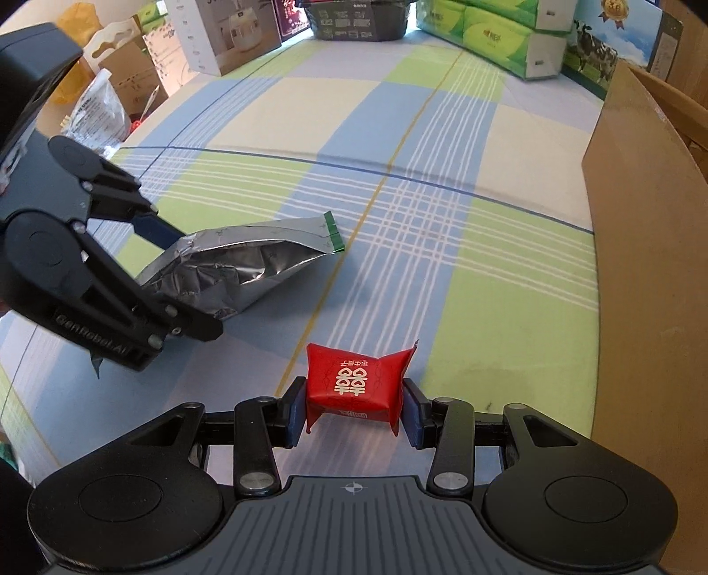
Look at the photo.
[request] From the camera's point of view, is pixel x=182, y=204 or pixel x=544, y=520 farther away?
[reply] pixel x=182, y=204
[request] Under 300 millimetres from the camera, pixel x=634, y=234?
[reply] yes
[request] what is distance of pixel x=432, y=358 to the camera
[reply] 189 millimetres
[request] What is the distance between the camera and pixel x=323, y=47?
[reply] 422 millimetres
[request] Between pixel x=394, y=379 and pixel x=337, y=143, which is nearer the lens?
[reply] pixel x=394, y=379
